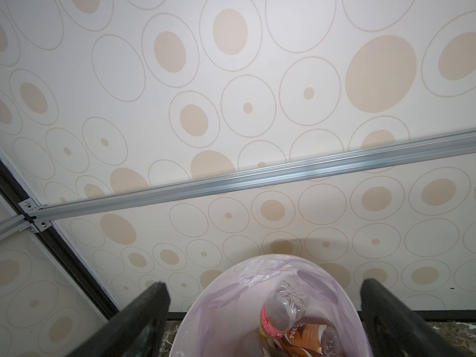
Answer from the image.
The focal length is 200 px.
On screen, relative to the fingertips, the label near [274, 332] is lower.
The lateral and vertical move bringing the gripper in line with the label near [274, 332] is 0.8 inches right and 12.1 inches down.
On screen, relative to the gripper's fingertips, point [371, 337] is lower.
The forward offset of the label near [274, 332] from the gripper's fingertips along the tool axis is 5.5 inches.
